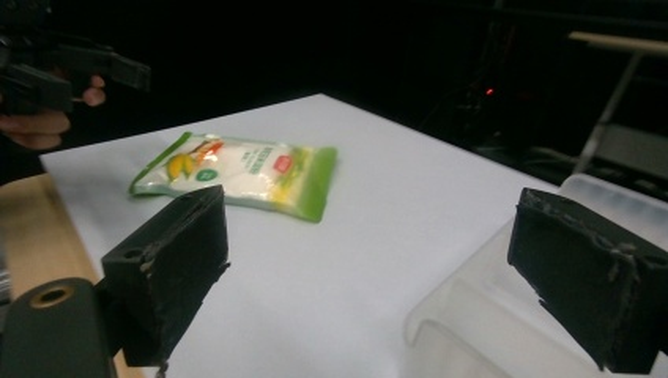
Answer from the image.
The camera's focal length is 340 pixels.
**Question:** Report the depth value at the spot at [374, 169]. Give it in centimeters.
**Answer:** 48.6 cm

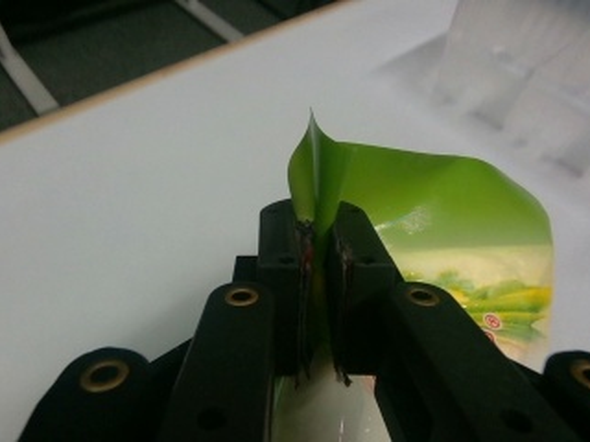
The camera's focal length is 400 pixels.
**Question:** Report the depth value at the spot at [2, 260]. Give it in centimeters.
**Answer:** 24.5 cm

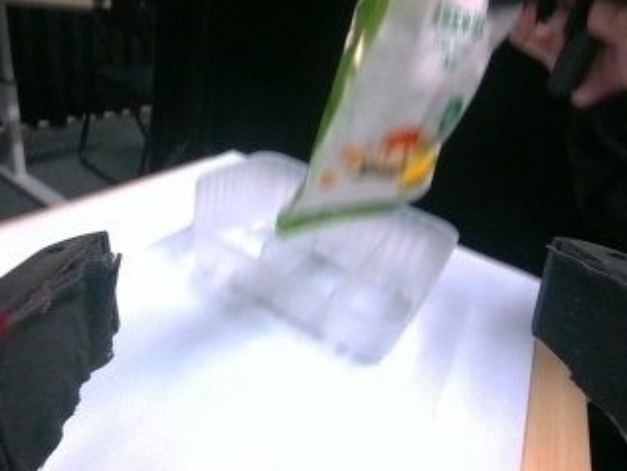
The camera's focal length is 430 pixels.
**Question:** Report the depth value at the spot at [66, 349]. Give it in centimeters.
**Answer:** 6.4 cm

